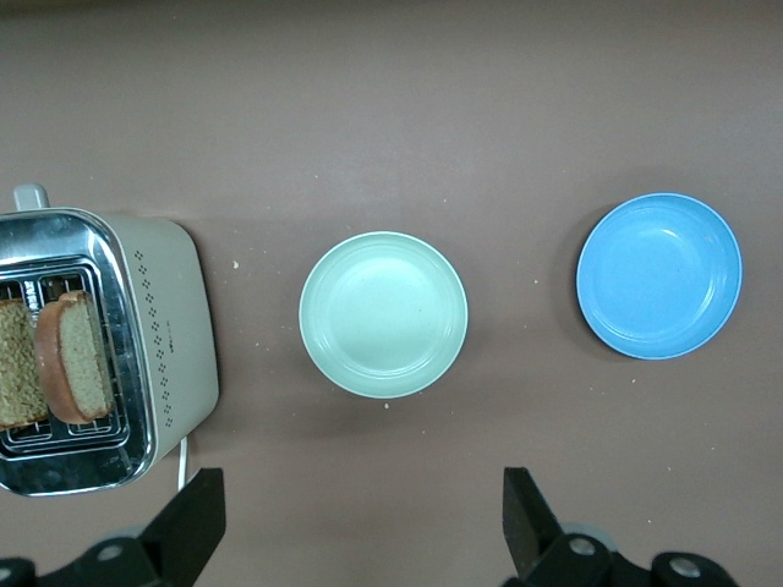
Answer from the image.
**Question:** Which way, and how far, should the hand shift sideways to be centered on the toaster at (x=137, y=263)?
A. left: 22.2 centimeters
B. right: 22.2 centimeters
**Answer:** A.

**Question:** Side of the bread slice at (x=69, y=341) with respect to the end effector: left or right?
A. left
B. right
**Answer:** A.

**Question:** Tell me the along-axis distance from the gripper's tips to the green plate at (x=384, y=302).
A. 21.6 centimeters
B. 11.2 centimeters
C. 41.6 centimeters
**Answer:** C.

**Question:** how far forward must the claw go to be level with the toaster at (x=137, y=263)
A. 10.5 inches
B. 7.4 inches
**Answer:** A.

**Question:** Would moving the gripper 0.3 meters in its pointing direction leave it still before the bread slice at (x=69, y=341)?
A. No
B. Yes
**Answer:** A.

